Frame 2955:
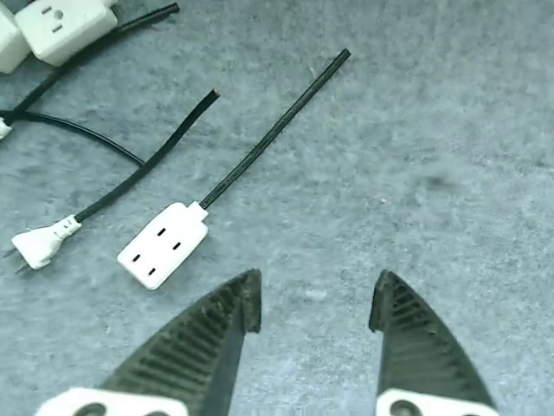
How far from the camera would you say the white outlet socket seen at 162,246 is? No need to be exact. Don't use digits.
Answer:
twenty-three centimetres
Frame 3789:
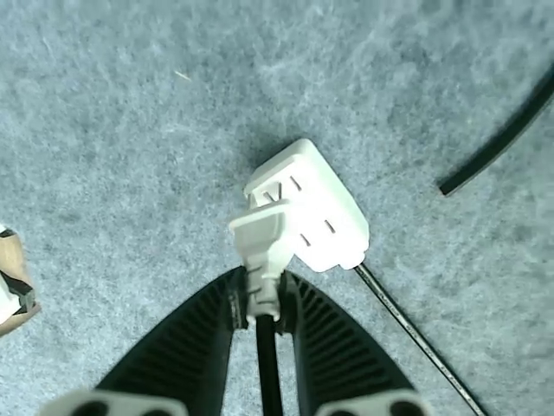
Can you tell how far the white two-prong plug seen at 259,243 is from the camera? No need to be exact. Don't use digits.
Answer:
twelve centimetres
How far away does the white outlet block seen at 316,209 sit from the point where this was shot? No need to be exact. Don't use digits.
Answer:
fifteen centimetres
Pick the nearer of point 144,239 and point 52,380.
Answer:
point 144,239
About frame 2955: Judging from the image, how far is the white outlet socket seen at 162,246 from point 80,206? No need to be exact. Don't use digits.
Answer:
seven centimetres
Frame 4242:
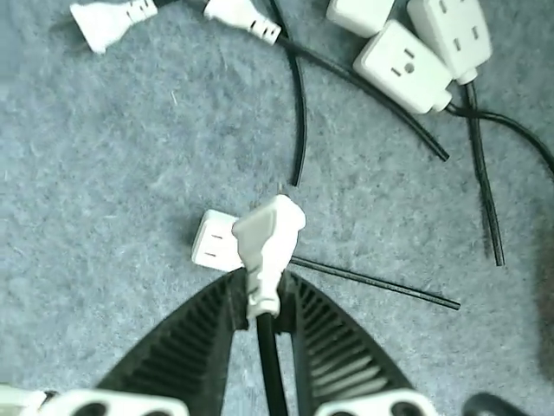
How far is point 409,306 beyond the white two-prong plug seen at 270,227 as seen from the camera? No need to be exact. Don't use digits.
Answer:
sixteen centimetres
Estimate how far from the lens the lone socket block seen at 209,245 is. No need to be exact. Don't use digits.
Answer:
twenty-two centimetres
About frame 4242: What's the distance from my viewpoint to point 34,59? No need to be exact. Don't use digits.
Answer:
twenty centimetres
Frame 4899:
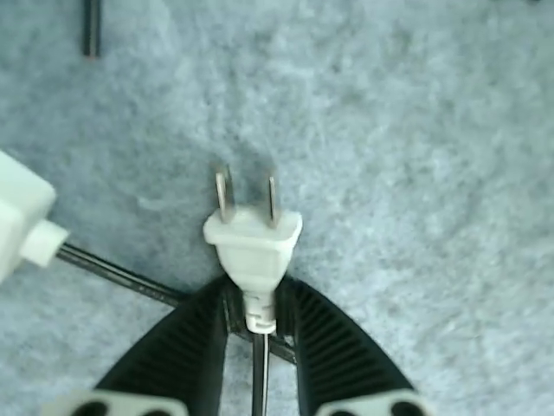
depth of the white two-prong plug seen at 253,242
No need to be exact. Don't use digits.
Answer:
ten centimetres
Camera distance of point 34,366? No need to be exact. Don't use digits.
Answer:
thirteen centimetres
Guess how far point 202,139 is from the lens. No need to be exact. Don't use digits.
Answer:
ten centimetres
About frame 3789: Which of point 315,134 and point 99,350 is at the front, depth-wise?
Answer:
point 315,134
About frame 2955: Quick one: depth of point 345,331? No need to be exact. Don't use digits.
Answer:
twenty-five centimetres
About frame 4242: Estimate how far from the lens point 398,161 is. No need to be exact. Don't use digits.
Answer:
twenty-five centimetres
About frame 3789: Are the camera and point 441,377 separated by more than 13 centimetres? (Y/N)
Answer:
Y
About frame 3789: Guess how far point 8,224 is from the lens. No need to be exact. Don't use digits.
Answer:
twenty centimetres
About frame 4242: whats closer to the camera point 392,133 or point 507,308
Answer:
point 392,133
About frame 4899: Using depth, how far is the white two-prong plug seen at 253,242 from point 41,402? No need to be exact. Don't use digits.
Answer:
ten centimetres
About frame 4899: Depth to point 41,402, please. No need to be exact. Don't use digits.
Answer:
thirteen centimetres
